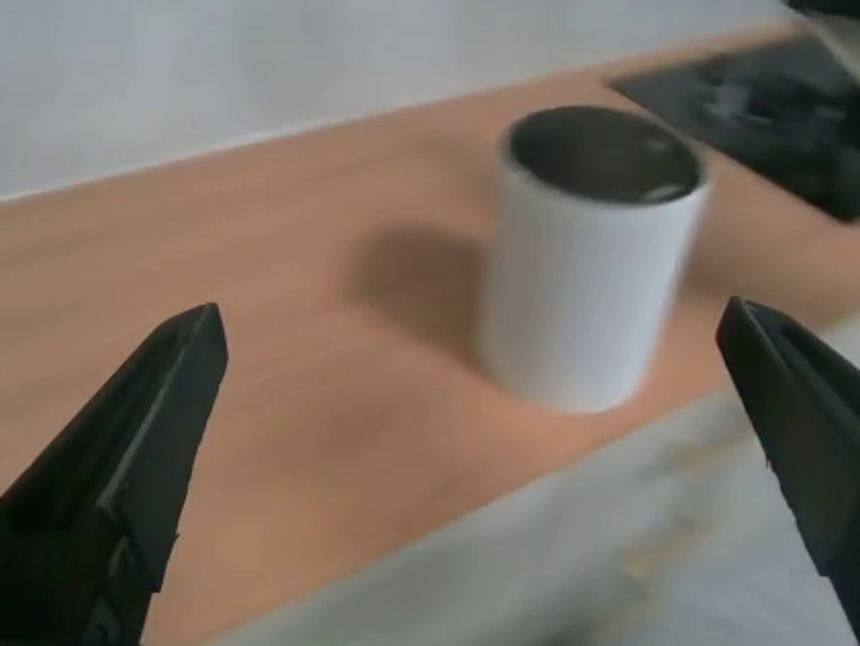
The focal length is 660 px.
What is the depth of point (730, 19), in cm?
131.6
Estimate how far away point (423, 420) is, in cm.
55.6
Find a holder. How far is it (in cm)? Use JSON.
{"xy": [581, 285], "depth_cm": 47.9}
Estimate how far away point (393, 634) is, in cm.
43.7
